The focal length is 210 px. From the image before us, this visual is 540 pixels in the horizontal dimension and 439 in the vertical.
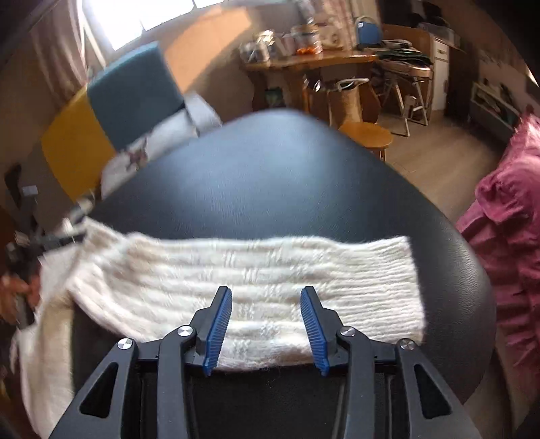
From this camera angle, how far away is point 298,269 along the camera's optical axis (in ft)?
0.524

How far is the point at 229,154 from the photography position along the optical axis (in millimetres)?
294

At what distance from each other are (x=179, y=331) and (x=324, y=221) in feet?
0.495

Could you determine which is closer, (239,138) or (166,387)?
(166,387)

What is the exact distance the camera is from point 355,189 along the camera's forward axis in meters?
0.198

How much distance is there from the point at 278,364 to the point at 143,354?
0.096 m

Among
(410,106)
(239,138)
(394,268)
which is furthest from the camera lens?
(410,106)

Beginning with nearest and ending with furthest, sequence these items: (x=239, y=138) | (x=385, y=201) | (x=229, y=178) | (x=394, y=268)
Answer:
(x=394, y=268)
(x=385, y=201)
(x=229, y=178)
(x=239, y=138)

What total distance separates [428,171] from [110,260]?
1.285 meters

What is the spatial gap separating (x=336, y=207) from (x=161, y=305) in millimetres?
189

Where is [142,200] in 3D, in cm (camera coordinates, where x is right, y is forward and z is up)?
(-20.4, 29.5, 5.8)

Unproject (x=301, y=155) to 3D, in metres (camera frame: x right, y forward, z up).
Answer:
(0.045, 0.250, 0.103)

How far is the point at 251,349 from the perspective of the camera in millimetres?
135

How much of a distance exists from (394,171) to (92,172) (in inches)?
43.83

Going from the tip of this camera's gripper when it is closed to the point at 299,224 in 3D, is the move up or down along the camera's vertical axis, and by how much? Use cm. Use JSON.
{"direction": "up", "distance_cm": 4.8}

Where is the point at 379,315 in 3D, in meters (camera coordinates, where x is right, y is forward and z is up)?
(0.080, 0.123, -0.056)

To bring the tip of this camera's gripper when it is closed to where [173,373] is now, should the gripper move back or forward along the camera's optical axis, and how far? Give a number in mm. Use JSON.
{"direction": "back", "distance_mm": 77}

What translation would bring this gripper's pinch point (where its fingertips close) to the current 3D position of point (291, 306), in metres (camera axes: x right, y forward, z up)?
(0.017, 0.016, -0.014)

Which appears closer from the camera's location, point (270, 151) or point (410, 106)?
point (270, 151)

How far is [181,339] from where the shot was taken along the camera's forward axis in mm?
70

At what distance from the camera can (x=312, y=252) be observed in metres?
0.165

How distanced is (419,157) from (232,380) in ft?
4.274

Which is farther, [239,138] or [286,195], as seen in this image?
[239,138]

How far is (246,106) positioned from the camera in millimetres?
1056

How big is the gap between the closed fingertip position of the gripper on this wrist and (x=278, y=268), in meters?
0.038

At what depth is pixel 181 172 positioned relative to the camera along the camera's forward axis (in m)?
0.305

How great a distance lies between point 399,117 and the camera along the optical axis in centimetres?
110.4
